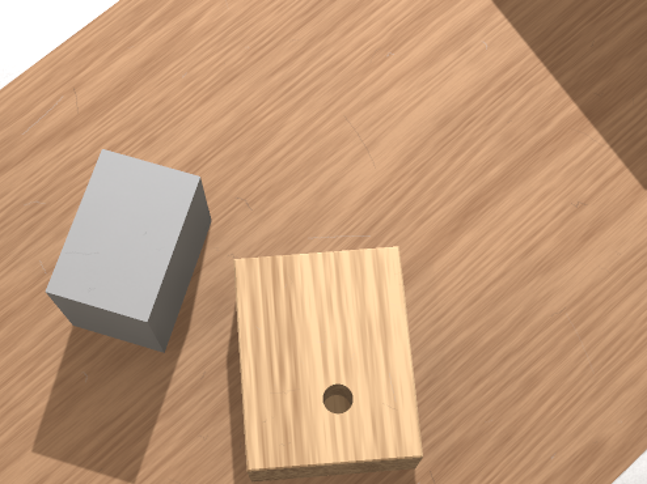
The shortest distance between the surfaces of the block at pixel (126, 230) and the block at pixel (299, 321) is 0.016 meters.
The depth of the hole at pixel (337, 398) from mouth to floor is 0.016 meters.
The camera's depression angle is 69 deg.
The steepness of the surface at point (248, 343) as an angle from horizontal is 0 deg.
